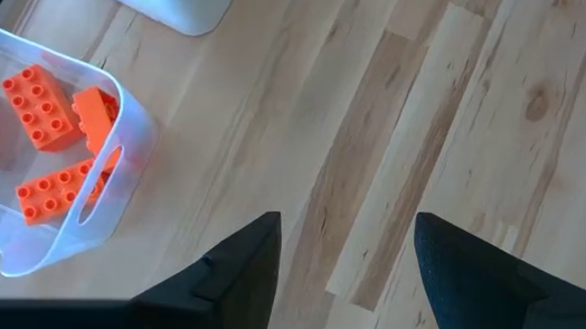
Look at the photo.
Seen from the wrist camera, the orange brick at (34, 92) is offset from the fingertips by 23.3 cm left.
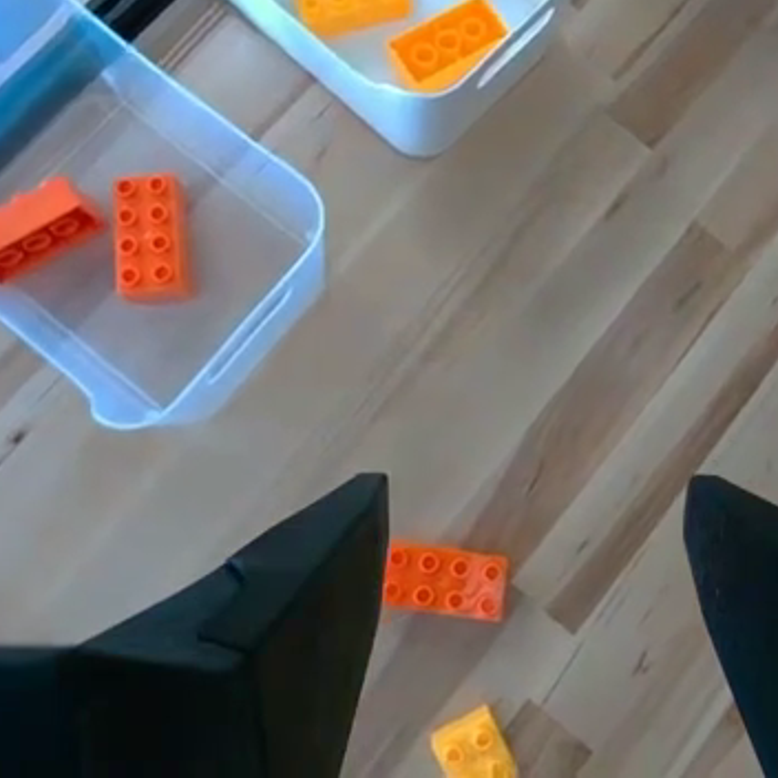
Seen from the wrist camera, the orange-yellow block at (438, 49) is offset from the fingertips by 3.7 cm left.
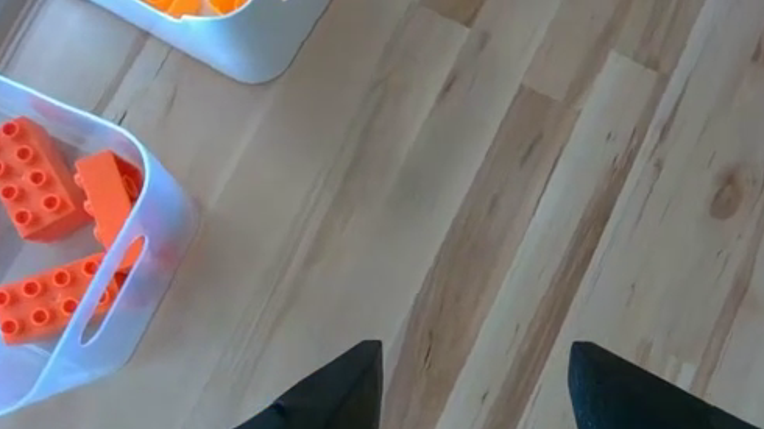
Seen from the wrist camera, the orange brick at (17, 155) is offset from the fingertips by 23.9 cm left.
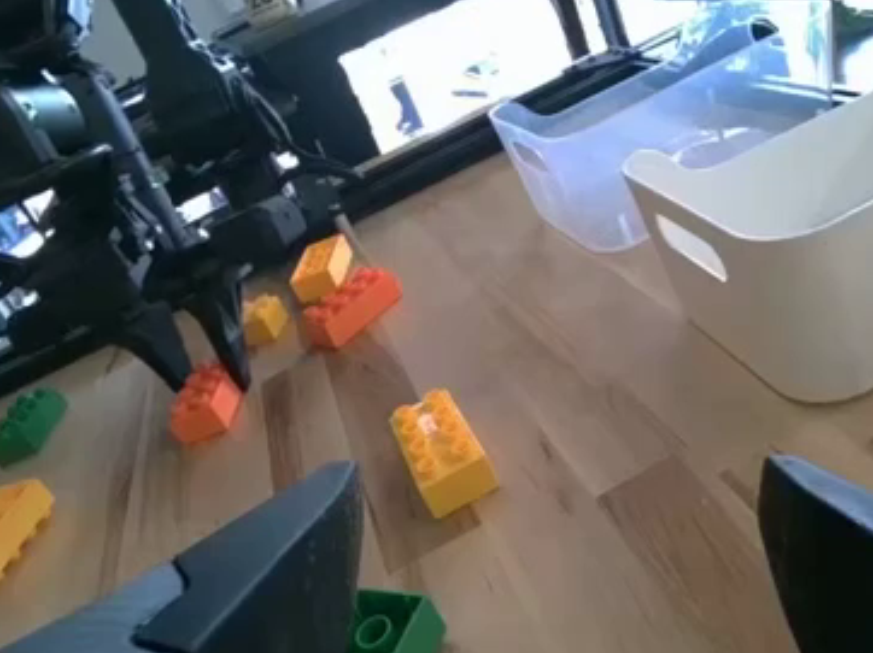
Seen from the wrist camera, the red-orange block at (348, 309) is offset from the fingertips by 11.0 cm left.
